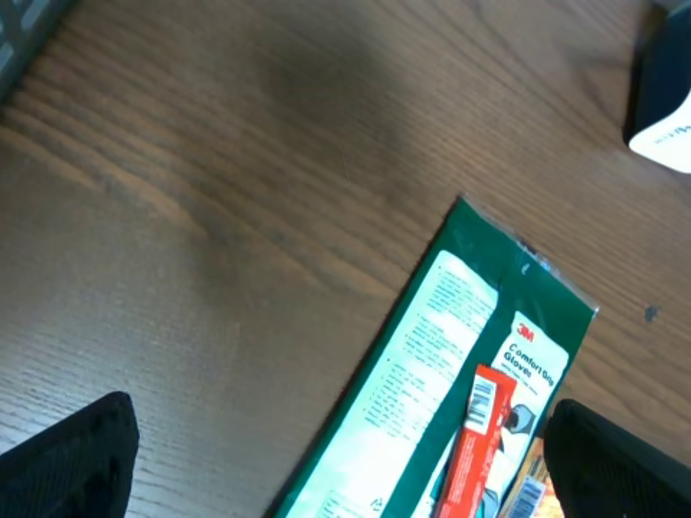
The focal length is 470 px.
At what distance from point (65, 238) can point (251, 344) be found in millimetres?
113

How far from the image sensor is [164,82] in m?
0.267

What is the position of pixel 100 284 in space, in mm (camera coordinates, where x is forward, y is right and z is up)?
(245, -130, -13)

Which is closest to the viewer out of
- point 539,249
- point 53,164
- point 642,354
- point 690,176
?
point 53,164

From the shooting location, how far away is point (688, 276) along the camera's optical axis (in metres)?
0.402

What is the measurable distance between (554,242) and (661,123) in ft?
0.404

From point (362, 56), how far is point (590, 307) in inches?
9.73

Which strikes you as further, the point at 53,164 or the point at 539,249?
the point at 539,249

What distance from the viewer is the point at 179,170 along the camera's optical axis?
265mm

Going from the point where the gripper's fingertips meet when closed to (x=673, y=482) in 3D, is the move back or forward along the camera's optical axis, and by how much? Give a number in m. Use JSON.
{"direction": "back", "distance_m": 0.033}

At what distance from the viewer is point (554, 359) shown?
326 mm

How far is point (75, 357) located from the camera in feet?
0.782

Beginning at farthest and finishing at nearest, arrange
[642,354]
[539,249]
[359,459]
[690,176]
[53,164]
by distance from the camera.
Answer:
1. [690,176]
2. [642,354]
3. [539,249]
4. [359,459]
5. [53,164]

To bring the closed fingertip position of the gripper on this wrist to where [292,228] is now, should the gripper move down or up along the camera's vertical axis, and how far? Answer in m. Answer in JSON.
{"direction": "up", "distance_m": 0.053}

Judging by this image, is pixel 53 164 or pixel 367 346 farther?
pixel 367 346

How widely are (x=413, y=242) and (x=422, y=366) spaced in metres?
0.081

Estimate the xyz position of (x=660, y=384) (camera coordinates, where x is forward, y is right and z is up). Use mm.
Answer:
(380, 258, -103)

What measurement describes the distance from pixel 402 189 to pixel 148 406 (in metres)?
0.201

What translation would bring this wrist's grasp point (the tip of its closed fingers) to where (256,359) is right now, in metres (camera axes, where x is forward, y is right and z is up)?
(0.175, -0.050, -0.024)

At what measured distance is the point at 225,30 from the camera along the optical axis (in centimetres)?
28.2

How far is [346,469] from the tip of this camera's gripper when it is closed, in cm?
19.1

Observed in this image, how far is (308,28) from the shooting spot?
30.1 centimetres

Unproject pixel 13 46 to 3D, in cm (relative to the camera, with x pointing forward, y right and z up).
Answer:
(19.7, -14.2, 9.1)

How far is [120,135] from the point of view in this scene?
0.256 metres

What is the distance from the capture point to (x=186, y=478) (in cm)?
25.1

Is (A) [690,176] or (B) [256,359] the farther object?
(A) [690,176]

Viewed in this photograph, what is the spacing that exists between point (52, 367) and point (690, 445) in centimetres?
47.2
